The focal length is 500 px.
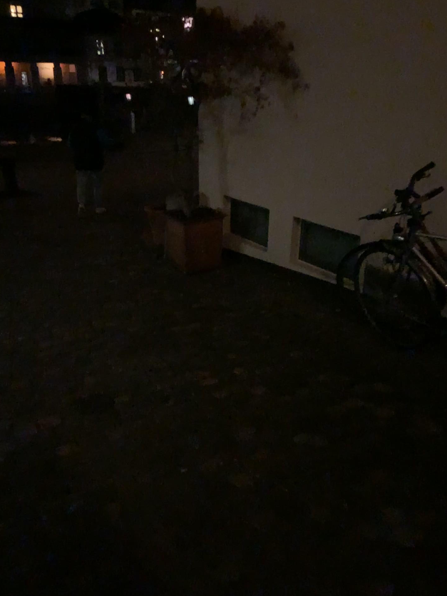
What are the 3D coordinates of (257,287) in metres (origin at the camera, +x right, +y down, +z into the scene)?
(0.30, -0.10, 4.48)

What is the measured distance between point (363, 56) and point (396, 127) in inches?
22.4

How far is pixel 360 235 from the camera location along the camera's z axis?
12.5 feet

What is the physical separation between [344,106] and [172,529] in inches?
122

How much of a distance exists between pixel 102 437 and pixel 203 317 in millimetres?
1603

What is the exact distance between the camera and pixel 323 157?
3.96m

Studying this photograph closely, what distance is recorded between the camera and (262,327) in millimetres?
3599

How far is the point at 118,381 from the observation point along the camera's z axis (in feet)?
9.28

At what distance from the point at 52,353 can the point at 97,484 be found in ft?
4.57

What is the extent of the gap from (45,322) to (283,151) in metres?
2.44

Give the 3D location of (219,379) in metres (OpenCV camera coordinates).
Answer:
(-0.02, 0.46, 2.86)

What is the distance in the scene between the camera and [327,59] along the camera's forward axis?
3.69 metres

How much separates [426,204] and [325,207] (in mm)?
1169

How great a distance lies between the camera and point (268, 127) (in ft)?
14.5

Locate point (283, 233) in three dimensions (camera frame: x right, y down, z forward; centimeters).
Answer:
(56, -60, 464)

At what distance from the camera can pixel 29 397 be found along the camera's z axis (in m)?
2.66

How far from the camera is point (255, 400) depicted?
2.64 m

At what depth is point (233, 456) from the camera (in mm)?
2172
